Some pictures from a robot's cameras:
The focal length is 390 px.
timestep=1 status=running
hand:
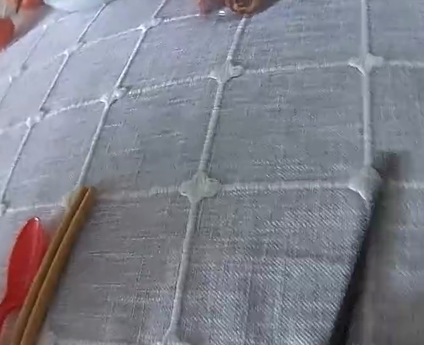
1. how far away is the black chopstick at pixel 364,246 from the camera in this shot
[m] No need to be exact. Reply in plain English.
The depth of the black chopstick at pixel 364,246 is 0.13 m.
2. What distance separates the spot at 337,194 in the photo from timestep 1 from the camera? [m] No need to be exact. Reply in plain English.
In camera coordinates, the spot at 337,194 in the photo from timestep 1 has a depth of 0.14 m.
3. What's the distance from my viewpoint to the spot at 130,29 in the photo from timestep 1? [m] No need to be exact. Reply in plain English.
The camera depth at the spot at 130,29 in the photo from timestep 1 is 0.28 m.
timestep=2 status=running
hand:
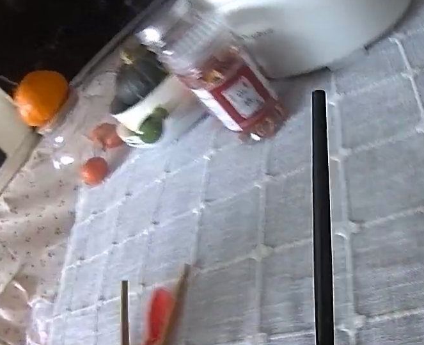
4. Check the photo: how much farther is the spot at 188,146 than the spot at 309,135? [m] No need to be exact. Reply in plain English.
Subtracting the depth of the spot at 309,135 from that of the spot at 188,146 gives 0.12 m.
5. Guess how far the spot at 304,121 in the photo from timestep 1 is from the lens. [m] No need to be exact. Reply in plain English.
The image puts the spot at 304,121 in the photo from timestep 1 at a depth of 0.17 m.
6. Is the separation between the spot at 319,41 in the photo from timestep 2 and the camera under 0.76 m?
Yes.
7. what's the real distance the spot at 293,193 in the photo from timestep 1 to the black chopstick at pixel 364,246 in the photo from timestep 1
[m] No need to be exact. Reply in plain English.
Taking depth into account, the spot at 293,193 in the photo from timestep 1 and the black chopstick at pixel 364,246 in the photo from timestep 1 are 0.04 m apart.
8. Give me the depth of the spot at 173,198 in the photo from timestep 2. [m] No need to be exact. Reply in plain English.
The estimated depth of the spot at 173,198 in the photo from timestep 2 from the camera is 0.42 m.
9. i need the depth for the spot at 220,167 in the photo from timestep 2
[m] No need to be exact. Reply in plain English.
The distance between the camera and the spot at 220,167 in the photo from timestep 2 comes out to 0.40 m.
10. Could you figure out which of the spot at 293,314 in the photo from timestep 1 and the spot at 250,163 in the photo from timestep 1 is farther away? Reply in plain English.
Of the spot at 293,314 in the photo from timestep 1 and the spot at 250,163 in the photo from timestep 1, the one farther from the camera is the spot at 250,163 in the photo from timestep 1.
